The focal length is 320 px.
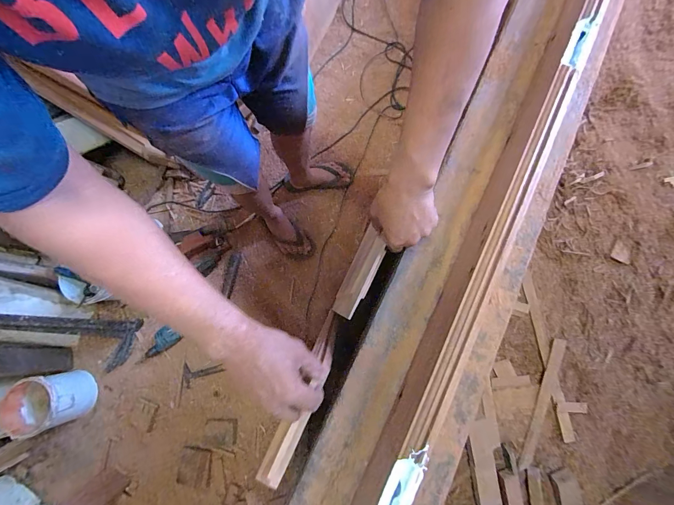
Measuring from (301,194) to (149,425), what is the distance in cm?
102.8

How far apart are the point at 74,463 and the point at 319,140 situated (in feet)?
4.815

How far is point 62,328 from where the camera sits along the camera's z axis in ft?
3.452

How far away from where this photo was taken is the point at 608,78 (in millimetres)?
714

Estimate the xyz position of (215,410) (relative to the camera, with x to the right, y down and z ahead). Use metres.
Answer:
(-0.432, 0.563, 1.127)

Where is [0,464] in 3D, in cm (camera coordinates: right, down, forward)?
(-116.9, 73.7, 110.1)

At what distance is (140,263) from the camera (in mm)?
322

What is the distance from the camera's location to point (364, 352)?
495mm

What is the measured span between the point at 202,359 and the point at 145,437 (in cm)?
34.3

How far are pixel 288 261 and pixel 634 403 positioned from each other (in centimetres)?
105.3

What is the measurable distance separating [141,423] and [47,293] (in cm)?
56.4

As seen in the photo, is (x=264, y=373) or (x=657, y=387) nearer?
(x=264, y=373)

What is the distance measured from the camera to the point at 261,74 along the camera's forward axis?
0.609 meters

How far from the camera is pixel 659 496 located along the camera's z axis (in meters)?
0.719

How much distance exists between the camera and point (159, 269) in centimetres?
33.2

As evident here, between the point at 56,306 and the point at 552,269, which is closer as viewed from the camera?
the point at 552,269

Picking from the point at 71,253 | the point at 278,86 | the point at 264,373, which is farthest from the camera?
the point at 278,86

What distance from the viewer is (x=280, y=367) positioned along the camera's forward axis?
37.3cm

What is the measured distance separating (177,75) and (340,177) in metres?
0.824

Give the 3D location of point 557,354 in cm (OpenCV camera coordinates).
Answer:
(48.1, 22.3, 69.1)

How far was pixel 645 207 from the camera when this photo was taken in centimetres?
70.2

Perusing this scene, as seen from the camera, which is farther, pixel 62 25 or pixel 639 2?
pixel 639 2

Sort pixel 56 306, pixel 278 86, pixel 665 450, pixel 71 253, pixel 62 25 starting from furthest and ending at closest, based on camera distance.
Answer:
pixel 56 306
pixel 665 450
pixel 278 86
pixel 71 253
pixel 62 25
